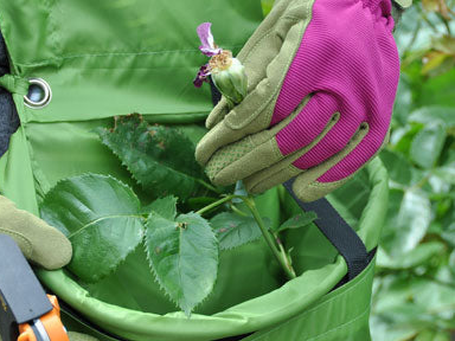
<question>6.9cm wide hole, the green rose leaf @ <95, 222> pass or not
Return a boolean.</question>
<answer>true</answer>
